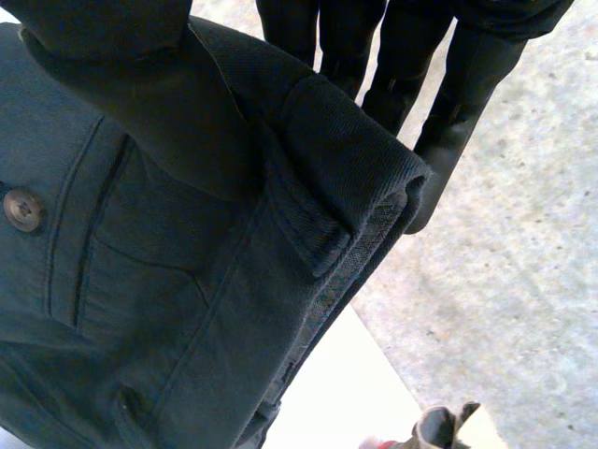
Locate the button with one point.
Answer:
[21,210]

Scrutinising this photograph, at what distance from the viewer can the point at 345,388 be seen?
569 millimetres

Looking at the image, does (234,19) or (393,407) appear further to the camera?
(234,19)

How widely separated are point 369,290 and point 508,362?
10.60 inches

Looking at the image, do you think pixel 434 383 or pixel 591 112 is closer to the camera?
pixel 591 112

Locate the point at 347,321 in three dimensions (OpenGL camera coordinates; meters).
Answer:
(0.099, -0.193, -0.712)

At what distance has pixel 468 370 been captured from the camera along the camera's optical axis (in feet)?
2.187

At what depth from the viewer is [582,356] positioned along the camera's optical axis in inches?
23.02

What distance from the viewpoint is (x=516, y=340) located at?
2.057 ft

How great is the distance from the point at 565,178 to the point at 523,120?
11.3cm

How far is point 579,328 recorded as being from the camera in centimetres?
58.4

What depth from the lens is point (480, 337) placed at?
2.142 ft

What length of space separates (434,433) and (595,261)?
1.291ft

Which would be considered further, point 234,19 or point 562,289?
point 234,19

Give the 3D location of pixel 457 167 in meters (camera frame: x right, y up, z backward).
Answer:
(0.286, 0.094, -0.648)

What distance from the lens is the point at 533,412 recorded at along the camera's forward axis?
0.624 m

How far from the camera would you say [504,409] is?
645mm

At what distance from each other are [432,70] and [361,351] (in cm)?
52.4
